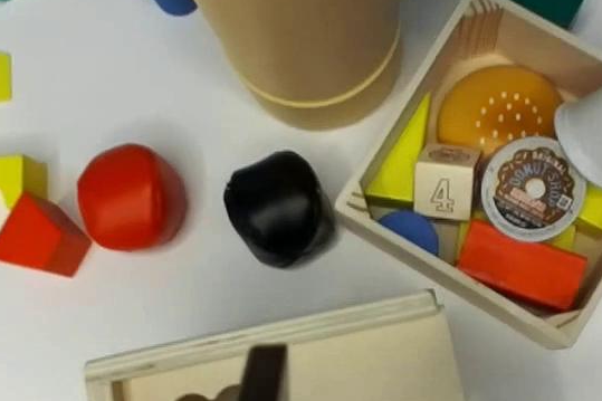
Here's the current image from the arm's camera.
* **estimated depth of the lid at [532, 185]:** 15.6 inches.
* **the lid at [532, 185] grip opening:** 1.8 inches.
